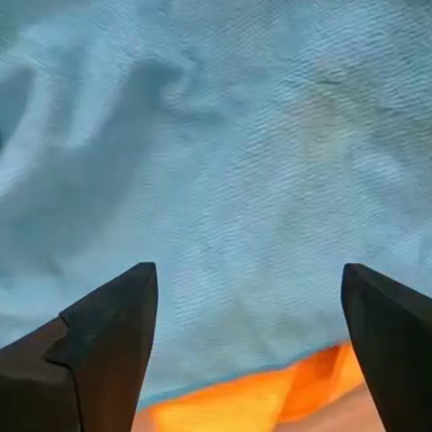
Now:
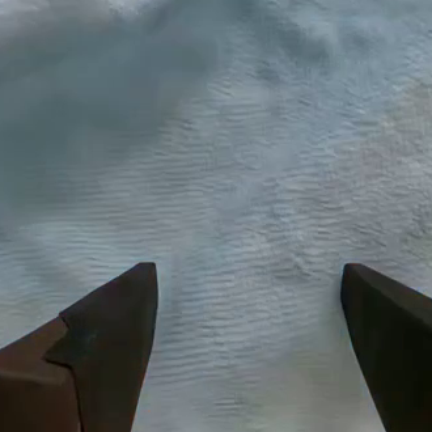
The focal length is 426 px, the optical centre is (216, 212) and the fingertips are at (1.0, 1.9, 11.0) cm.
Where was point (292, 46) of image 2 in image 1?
[191, 121]
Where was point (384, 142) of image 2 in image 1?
[253, 176]
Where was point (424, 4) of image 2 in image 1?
[259, 84]
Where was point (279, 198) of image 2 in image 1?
[201, 221]
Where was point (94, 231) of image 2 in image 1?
[108, 262]
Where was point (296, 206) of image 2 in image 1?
[211, 224]
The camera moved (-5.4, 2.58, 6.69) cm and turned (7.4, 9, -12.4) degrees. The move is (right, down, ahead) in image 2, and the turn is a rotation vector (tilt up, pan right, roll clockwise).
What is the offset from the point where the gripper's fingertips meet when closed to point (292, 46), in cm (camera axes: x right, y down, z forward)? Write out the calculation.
In image 1: (191, 121)
Lens distortion: small
With the camera's turn undone = (191, 121) rotated by (-7.4, -9, 12.4) degrees = (139, 165)
Parallax in x = 139 - 292 = -153 px
Pixels from centre = 139 - 216 = -77 px
Depth = (focal length × move right - pixels from centre × move ahead) / parallax = (426 × (-5.4) - (-77) × 6.69) / (-153) = (-2300.4 - (-515.13)) / (-153) = -1785.27 / (-153) = 11.7 cm
Right of the camera = (x - centre x) × depth / focal length = (292 - 216) × 11.7 / 426 = 2.1 cm
Down from the camera = (y - centre y) × depth / focal length = (46 - 212) × 11.7 / 426 = -4.6 cm
From the fingertips = (right, down, depth) - fingertips = (2.1, -4.6, 11.7) - (1.0, 1.9, 11.0) = (1.1, -6.5, 0.7) cm
Between the fingers? no
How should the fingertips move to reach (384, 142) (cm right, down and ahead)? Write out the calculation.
In image 1: (253, 176)
Lens distortion: small
With the camera's turn undone = (253, 176) rotated by (-7.4, -9, 12.4) degrees = (187, 232)
Parallax in x = 187 - 384 = -197 px
Pixels from centre = 187 - 216 = -29 px
Depth = (focal length × move right - pixels from centre × move ahead) / parallax = (426 × (-5.4) - (-29) × 6.69) / (-197) = (-2300.4 - (-194.01)) / (-197) = -2106.39 / (-197) = 10.7 cm
Right of the camera = (x - centre x) × depth / focal length = (384 - 216) × 10.7 / 426 = 4.2 cm
Down from the camera = (y - centre y) × depth / focal length = (142 - 212) × 10.7 / 426 = -1.8 cm
From the fingertips = (right, down, depth) - fingertips = (4.2, -1.8, 10.7) - (1.0, 1.9, 11.0) = (3.2, -3.7, -0.3) cm
Between the fingers? no
